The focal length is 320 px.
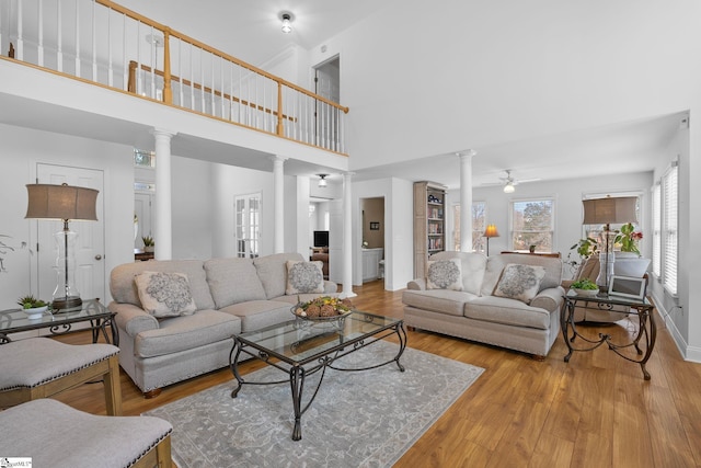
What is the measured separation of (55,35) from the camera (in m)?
5.57

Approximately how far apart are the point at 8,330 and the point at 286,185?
503 centimetres

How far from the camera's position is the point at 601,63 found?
3494 millimetres

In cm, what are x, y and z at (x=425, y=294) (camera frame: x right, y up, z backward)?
(93, -74, -391)

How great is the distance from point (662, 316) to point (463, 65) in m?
4.51

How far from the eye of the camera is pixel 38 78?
9.35 feet

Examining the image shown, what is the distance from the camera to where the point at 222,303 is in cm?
338

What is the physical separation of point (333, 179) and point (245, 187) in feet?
6.77

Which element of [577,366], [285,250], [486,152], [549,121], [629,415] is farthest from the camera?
[285,250]

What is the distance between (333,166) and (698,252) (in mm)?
4722

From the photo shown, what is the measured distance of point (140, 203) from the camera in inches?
293

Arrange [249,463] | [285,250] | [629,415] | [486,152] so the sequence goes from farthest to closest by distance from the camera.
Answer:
1. [285,250]
2. [486,152]
3. [629,415]
4. [249,463]

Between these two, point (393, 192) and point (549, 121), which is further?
point (393, 192)

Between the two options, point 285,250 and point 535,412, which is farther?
point 285,250

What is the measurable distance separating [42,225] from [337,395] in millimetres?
4546

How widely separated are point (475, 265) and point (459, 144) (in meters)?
1.78

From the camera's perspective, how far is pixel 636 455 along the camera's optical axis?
1.78 metres

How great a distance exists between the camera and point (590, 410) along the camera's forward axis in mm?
2219

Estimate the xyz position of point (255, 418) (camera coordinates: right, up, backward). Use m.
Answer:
(-0.64, -1.23, -2.12)

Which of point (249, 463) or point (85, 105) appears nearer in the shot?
point (249, 463)

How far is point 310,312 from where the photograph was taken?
2586mm

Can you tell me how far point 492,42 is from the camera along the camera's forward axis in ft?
13.9

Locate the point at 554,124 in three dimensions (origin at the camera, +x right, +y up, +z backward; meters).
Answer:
(2.47, 1.33, -3.84)
